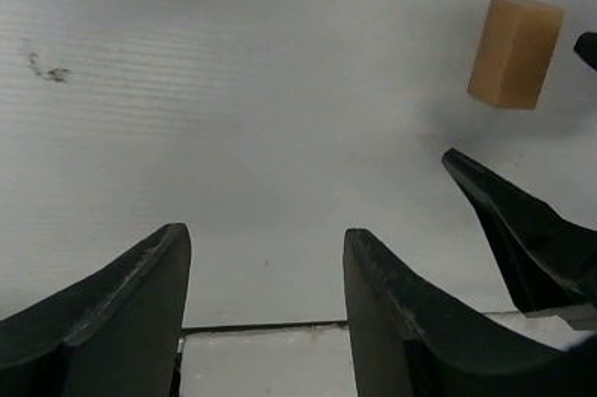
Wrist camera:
What's the grasp width for the wood block, in meters? Just the number.
0.03

What depth does the camera see the wood block at, in meters? Just the number.
0.27

What is the longest dimension of the wood block, in meters? Just the number.
0.05

